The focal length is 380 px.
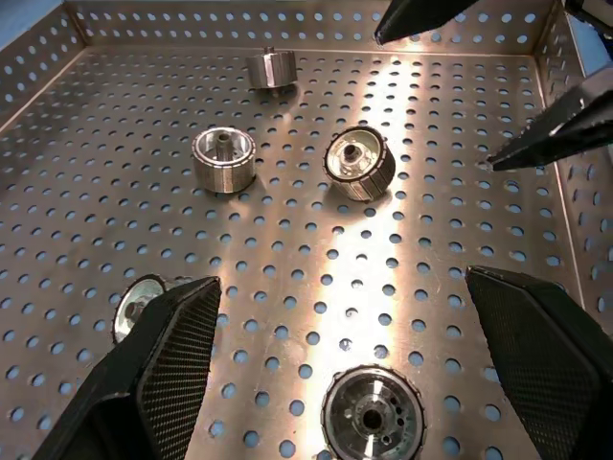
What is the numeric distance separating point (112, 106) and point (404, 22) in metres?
0.285

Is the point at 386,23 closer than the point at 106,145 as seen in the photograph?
Yes

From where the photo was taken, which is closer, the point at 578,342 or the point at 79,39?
the point at 578,342

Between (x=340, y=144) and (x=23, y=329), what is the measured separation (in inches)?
8.87

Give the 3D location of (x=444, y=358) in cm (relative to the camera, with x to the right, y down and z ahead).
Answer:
(6.8, 6.2, 19.0)

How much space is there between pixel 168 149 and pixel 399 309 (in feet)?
0.722

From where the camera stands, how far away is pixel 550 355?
0.068 m

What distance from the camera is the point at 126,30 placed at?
0.402m

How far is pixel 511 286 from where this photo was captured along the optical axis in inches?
3.28

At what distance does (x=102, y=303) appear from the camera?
0.744 ft

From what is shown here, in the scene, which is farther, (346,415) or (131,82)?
(131,82)

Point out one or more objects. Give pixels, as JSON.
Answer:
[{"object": "roller", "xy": [140, 305]}]

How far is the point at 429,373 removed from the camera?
185 mm

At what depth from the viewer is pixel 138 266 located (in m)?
0.240

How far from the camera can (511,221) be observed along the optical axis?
236 millimetres

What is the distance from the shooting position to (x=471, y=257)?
0.731 feet

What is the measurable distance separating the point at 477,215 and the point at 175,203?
0.667 feet

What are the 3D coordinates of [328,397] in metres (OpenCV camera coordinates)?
(0.009, 0.077, 0.178)
